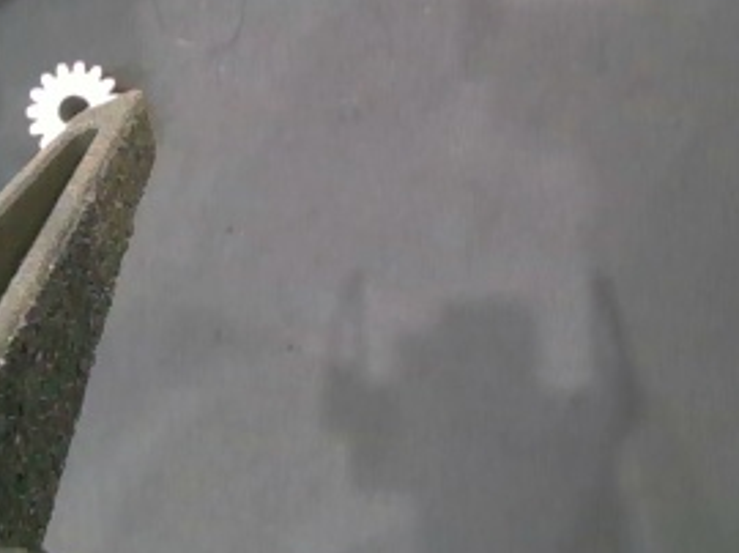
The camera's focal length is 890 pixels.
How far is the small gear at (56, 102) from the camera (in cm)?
37.7
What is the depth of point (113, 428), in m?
0.388
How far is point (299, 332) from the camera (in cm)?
38.8
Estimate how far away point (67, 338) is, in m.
0.097
